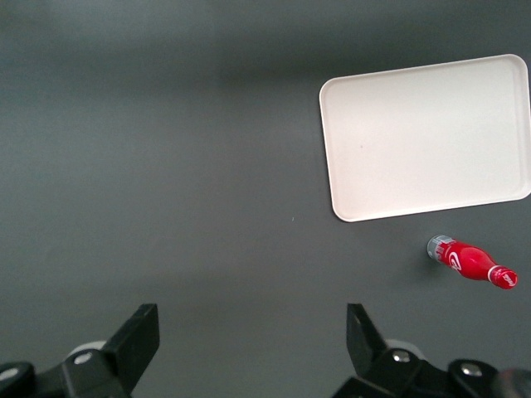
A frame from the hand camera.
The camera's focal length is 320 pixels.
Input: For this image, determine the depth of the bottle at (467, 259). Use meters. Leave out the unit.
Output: 0.489
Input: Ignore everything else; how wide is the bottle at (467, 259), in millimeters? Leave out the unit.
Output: 50
